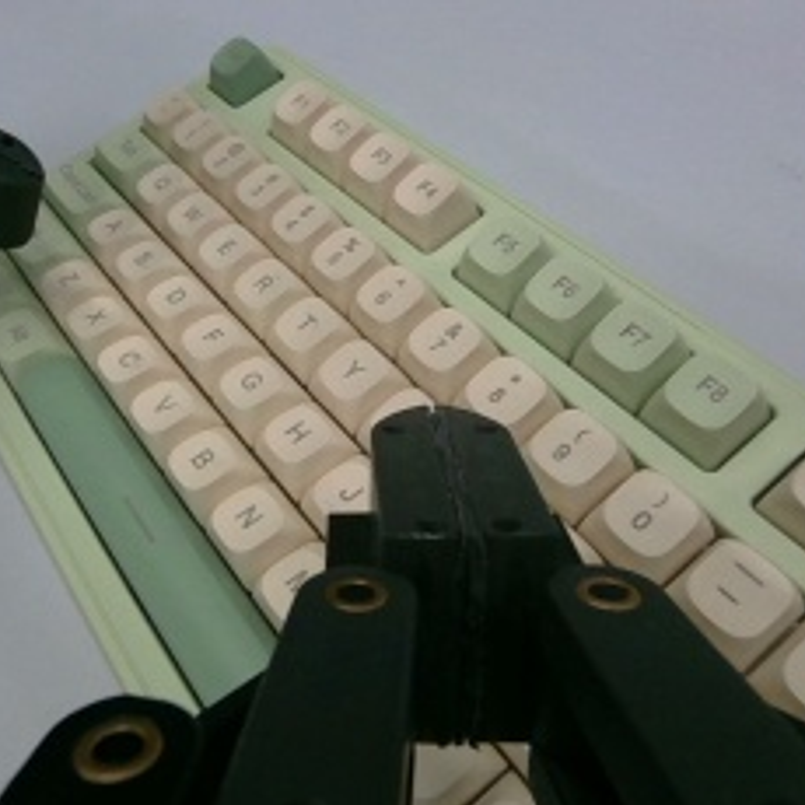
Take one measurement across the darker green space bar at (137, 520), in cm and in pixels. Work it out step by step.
Actual span ≈ 1.7 cm
Endpoints: (104, 542), (175, 497)
Apparent span = √((175 − 104)² + (542 − 497)²) = 84 px
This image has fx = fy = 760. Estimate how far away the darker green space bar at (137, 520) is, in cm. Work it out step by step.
Distance from the camera = focal length × actual span / apparent span = 760 × 1.7 / 84 = 15.4 cm
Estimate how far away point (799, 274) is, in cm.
20.1
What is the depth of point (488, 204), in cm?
19.0
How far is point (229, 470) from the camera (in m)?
0.160
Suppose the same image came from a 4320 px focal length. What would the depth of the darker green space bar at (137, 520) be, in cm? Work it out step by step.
Distance from the camera = focal length × actual span / apparent span = 4320 × 1.7 / 84 = 87.4 cm
